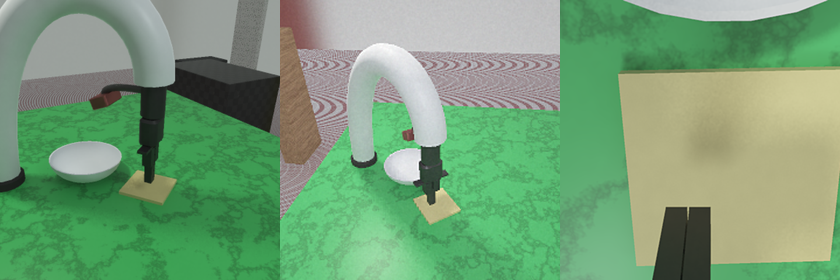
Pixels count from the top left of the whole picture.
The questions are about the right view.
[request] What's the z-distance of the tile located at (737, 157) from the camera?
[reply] 190 millimetres, roughly.
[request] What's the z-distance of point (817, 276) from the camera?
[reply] 223 millimetres, roughly.
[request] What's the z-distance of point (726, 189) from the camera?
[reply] 196 millimetres, roughly.
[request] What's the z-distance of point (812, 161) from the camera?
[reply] 191 millimetres, roughly.
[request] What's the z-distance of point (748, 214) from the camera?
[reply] 201 millimetres, roughly.
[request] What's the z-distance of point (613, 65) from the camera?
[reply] 182 millimetres, roughly.
